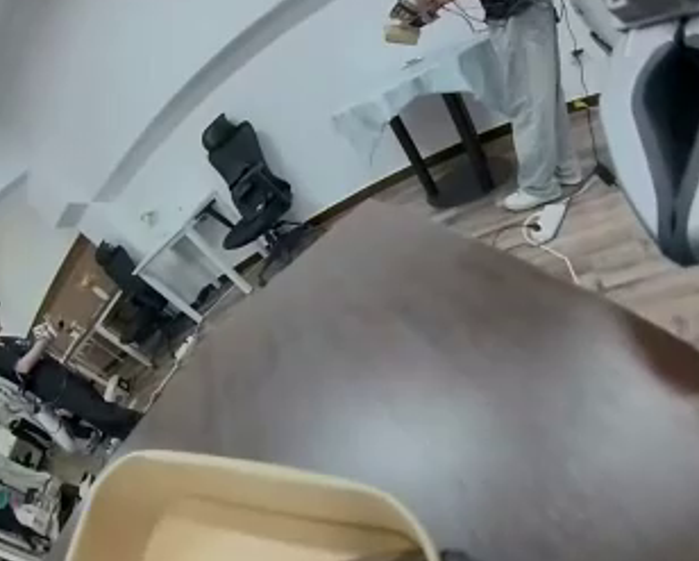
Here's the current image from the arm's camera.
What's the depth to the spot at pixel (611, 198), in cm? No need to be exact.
132 cm
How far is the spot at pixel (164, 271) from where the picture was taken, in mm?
3449 mm
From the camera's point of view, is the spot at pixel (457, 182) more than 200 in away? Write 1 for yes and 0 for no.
0
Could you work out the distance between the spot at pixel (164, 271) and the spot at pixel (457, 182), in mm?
2859 mm
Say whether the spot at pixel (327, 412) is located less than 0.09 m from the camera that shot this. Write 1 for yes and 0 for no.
0
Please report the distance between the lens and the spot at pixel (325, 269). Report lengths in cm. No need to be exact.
37 cm
